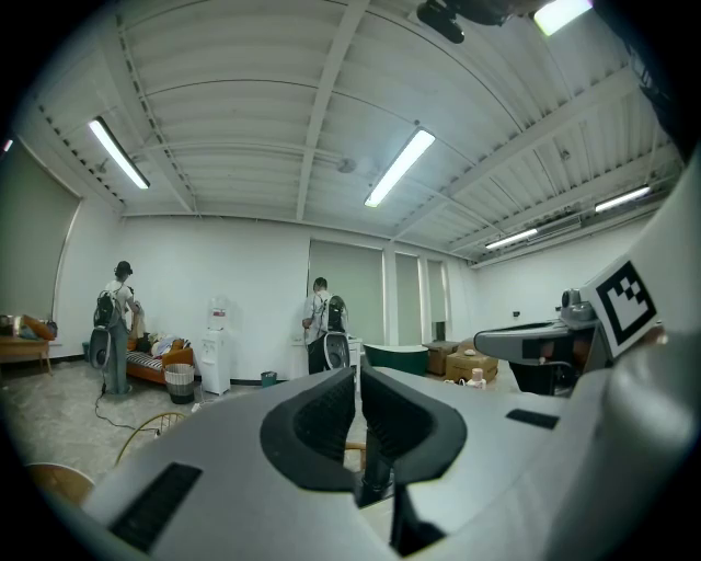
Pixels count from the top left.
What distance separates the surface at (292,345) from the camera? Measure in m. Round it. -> 2.0
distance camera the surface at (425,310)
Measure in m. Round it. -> 3.5
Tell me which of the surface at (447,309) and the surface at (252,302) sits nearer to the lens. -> surface at (252,302)
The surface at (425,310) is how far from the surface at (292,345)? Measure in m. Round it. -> 2.8
